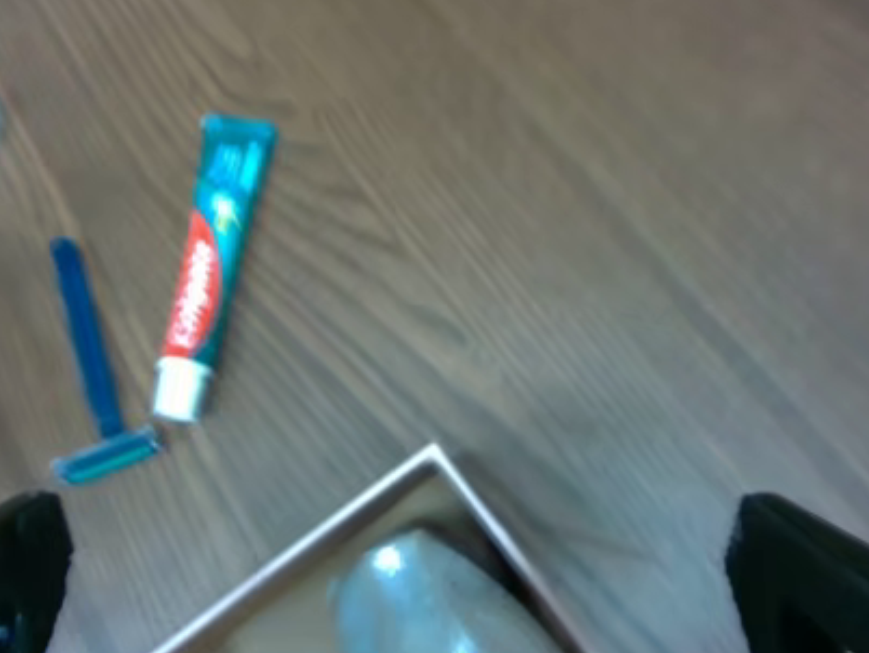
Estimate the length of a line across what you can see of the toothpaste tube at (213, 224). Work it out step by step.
Real size ≈ 14.6 cm
Endpoints: (161, 415), (242, 119)
Size in the image = sqrt((242 - 161)^2 + (415 - 119)^2) = 307 px
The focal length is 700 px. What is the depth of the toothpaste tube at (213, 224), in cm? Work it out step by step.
Depth = focal length * real size / size in the image = 700 * 14.6 / 307 = 33.3 cm
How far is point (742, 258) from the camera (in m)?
0.31
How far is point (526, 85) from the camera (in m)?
0.34
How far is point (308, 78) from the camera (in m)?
0.36
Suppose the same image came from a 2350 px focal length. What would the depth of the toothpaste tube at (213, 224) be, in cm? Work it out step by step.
Depth = focal length * real size / size in the image = 2350 * 14.6 / 307 = 111.8 cm
